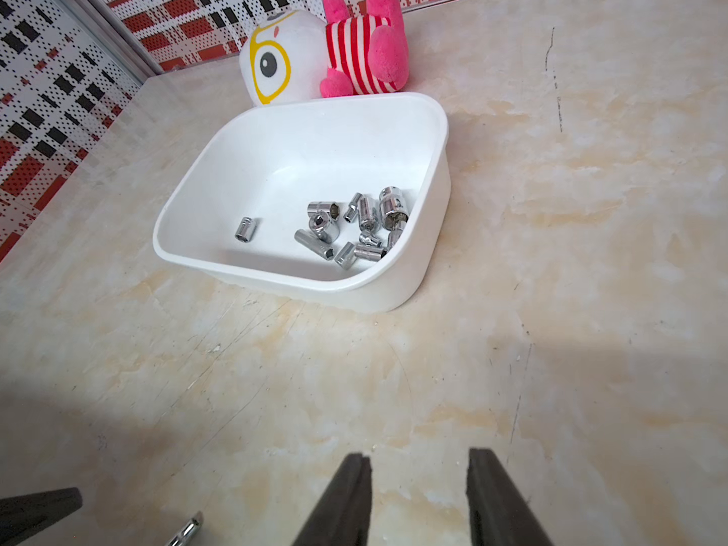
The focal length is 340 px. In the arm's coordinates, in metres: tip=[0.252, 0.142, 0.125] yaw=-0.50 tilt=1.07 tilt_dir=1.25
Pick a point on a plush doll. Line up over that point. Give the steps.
Plush doll: at (289, 56)
Going straight down, the gripper lands at: (477, 500)
Error right in the picture ~ -0.145 m
Error up in the picture ~ 0.365 m
Picture right, in the arm's axes = (cos(yaw), sin(yaw)) = (cos(-0.50), sin(-0.50)) = (0.878, -0.479)
Picture up, in the arm's axes = (-sin(yaw), cos(yaw)) = (0.479, 0.878)
Move = error right * picture right + error up * picture up = -0.145 * (0.878, -0.479) + 0.365 * (0.479, 0.878) = (0.048, 0.390) m
New position = tip + move = (0.252, 0.142) + (0.048, 0.390) = (0.300, 0.532) m
Distance to move = sqrt(0.048**2 + 0.390**2) = 0.393 m
Lined up before the move (within 0.02 m)? 0.393 >= 0.02, so no
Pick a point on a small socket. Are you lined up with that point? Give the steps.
Small socket: at (184, 534)
Going straight down, the gripper lands at: (477, 500)
Error right in the picture ~ -0.194 m
Error up in the picture ~ -0.018 m
Picture right, in the arm's axes = (cos(yaw), sin(yaw)) = (cos(-0.50), sin(-0.50)) = (0.878, -0.479)
Picture up, in the arm's axes = (-sin(yaw), cos(yaw)) = (0.479, 0.878)
Move = error right * picture right + error up * picture up = -0.194 * (0.878, -0.479) + (-0.018) * (0.479, 0.878) = (-0.179, 0.077) m
New position = tip + move = (0.252, 0.142) + (-0.179, 0.077) = (0.073, 0.219) m
Distance to move = sqrt((-0.179)**2 + 0.077**2) = 0.195 m
Lined up (within 0.02 m)? 0.195 >= 0.02, so no
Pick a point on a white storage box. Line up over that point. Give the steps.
White storage box: at (388, 296)
Going straight down, the gripper lands at: (477, 500)
Error right in the picture ~ -0.045 m
Error up in the picture ~ 0.111 m
Picture right, in the arm's axes = (cos(yaw), sin(yaw)) = (cos(-0.50), sin(-0.50)) = (0.878, -0.479)
Picture up, in the arm's axes = (-sin(yaw), cos(yaw)) = (0.479, 0.878)
Move = error right * picture right + error up * picture up = -0.045 * (0.878, -0.479) + 0.111 * (0.479, 0.878) = (0.014, 0.119) m
New position = tip + move = (0.252, 0.142) + (0.014, 0.119) = (0.266, 0.261) m
Distance to move = sqrt(0.014**2 + 0.119**2) = 0.120 m
Lined up before the move (within 0.02 m)? 0.120 >= 0.02, so no
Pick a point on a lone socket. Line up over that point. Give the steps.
Lone socket: at (244, 229)
Going straight down, the gripper lands at: (477, 500)
Error right in the picture ~ -0.208 m
Error up in the picture ~ 0.219 m
Picture right, in the arm's axes = (cos(yaw), sin(yaw)) = (cos(-0.50), sin(-0.50)) = (0.878, -0.479)
Picture up, in the arm's axes = (-sin(yaw), cos(yaw)) = (0.479, 0.878)
Move = error right * picture right + error up * picture up = -0.208 * (0.878, -0.479) + 0.219 * (0.479, 0.878) = (-0.078, 0.292) m
New position = tip + move = (0.252, 0.142) + (-0.078, 0.292) = (0.174, 0.434) m
Distance to move = sqrt((-0.078)**2 + 0.292**2) = 0.302 m
Lined up before the move (within 0.02 m)? 0.302 >= 0.02, so no
